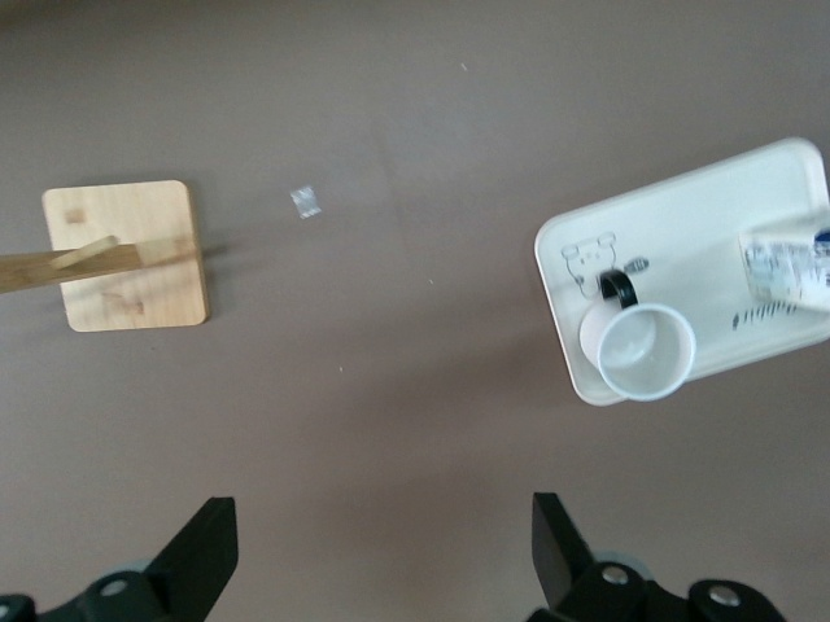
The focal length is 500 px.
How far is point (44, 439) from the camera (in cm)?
61.2
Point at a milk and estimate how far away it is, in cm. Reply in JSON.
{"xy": [783, 264], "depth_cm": 48.3}
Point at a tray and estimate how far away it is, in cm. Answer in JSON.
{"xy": [702, 207], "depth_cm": 53.1}
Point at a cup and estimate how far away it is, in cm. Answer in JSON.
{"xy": [641, 353], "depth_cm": 56.6}
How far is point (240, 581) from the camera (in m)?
0.642
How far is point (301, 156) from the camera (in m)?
0.537
